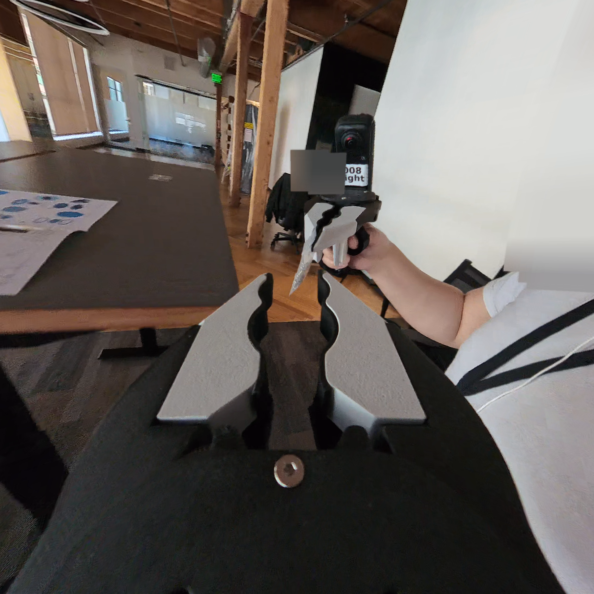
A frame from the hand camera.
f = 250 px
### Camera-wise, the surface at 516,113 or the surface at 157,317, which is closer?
The surface at 157,317

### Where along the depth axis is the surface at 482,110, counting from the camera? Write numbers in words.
One hundred ninety-eight centimetres

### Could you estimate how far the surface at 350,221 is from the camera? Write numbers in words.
Twenty-six centimetres

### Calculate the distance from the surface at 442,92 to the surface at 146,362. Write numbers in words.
Three hundred thirty-three centimetres

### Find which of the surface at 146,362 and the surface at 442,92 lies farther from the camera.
The surface at 442,92

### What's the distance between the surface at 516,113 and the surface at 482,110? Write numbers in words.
Twenty-nine centimetres

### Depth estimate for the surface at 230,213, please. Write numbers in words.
Four hundred seventy-three centimetres

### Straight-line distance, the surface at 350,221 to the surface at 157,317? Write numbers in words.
Twenty-six centimetres

